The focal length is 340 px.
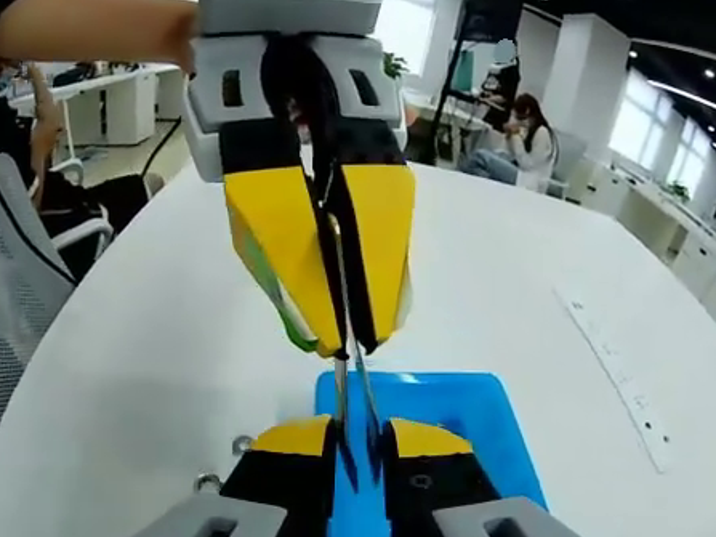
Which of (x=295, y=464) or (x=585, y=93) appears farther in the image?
(x=585, y=93)

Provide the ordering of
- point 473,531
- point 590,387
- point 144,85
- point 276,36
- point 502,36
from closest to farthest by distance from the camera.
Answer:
point 473,531, point 276,36, point 590,387, point 502,36, point 144,85

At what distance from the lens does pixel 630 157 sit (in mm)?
3667

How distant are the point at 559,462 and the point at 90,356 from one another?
38.6cm

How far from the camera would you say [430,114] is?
1996 millimetres

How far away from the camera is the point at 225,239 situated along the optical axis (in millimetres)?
371

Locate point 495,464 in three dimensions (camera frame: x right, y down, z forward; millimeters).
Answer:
(88, 125, 178)

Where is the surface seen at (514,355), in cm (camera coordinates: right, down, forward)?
(15.5, 8.6, 30.2)

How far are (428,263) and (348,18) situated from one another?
32.5 centimetres

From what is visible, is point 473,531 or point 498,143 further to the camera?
point 498,143

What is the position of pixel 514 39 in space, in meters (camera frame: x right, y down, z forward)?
(0.812, -1.194, 1.329)

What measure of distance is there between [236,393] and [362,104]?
0.669 ft

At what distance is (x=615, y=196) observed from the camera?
2.372 metres

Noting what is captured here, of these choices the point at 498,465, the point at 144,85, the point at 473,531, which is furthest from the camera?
the point at 144,85

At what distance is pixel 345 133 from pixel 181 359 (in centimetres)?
21.7

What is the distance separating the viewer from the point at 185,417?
19.2 cm

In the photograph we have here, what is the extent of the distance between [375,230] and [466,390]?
0.559 feet

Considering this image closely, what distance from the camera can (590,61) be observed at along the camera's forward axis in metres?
2.673

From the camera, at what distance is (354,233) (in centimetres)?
8.4

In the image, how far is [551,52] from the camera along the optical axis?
338.5 centimetres

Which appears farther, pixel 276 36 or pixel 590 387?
pixel 590 387

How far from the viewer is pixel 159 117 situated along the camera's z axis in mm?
3242

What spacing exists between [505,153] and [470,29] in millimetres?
916
